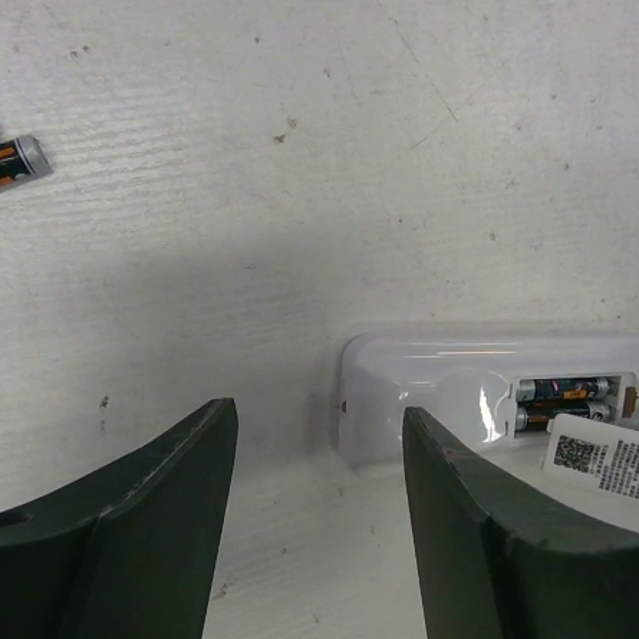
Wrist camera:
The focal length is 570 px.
Operator: Does the end effector need a leftward or rightward shift to align with the dark battery at (534, 417)?
(a) right
(b) left
Robot: a
Operator: What's the remaining forward stroke to the dark battery at (534, 417)?
(a) 3 cm
(b) 4 cm
Robot: a
